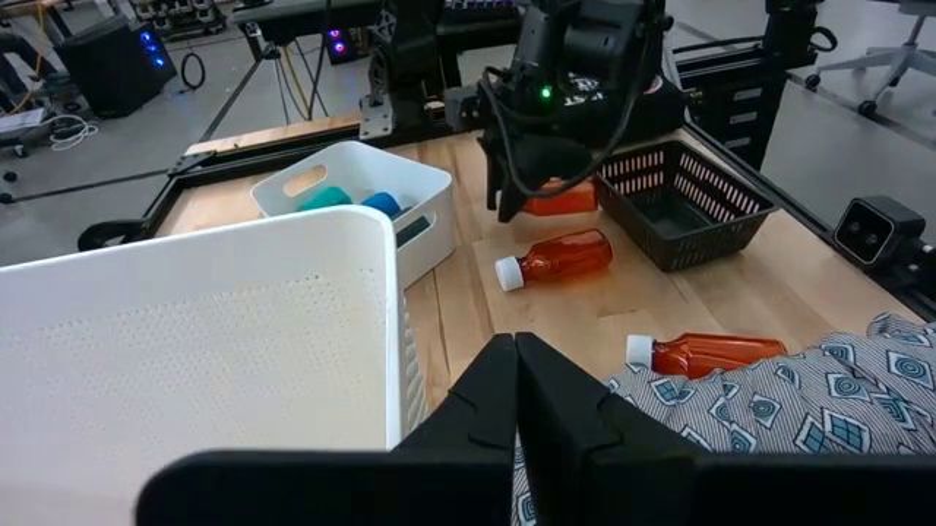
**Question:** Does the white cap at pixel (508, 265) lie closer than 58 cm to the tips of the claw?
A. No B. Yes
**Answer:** B

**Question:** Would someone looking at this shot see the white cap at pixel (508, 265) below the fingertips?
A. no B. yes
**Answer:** A

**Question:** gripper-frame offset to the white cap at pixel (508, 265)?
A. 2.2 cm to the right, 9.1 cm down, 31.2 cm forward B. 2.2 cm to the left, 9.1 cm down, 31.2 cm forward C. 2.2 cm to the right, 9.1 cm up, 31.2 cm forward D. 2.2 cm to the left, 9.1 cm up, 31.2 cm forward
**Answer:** A

